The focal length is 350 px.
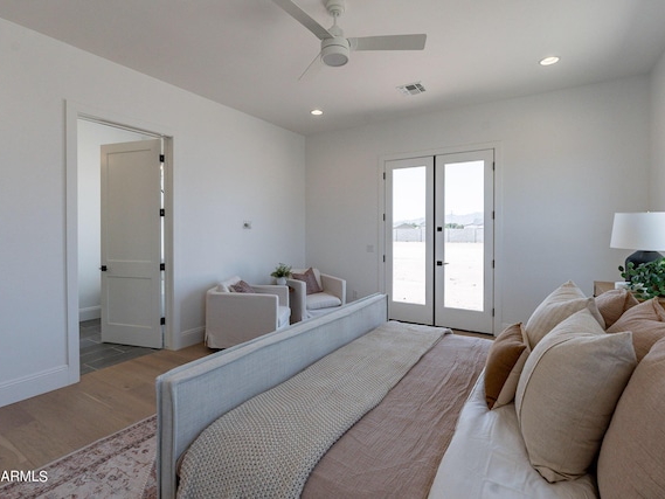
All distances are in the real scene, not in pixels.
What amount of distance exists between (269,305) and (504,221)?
2878 millimetres

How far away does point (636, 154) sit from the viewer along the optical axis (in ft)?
11.3

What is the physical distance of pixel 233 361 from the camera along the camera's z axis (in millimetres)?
1382

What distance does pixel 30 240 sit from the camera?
9.03ft

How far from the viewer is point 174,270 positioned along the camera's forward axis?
3.77 meters

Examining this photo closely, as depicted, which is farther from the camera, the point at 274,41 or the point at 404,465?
the point at 274,41

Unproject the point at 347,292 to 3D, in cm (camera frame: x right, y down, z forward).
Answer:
(23, 65, 520)

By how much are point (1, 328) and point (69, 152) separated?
1463 mm

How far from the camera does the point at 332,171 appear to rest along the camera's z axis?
5298 mm

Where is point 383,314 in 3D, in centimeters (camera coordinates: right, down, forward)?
(42, 53, 279)

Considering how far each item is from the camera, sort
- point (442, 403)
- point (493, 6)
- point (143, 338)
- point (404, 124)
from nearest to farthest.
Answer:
point (442, 403)
point (493, 6)
point (143, 338)
point (404, 124)

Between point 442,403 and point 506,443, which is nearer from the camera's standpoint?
point 506,443

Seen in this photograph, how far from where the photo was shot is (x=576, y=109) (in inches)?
145

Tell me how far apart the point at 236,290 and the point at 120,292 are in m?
1.35

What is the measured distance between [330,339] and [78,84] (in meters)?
3.05

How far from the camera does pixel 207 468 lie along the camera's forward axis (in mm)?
1112

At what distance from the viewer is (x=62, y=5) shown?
94.7 inches

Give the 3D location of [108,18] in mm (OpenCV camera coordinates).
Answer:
(-1620, -1672, 2536)

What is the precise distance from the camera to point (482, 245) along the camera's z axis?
422 centimetres

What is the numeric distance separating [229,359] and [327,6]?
227 centimetres

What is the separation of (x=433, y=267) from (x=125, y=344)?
3.80 m

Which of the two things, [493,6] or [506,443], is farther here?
[493,6]

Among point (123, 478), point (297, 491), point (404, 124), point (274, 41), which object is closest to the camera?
point (297, 491)
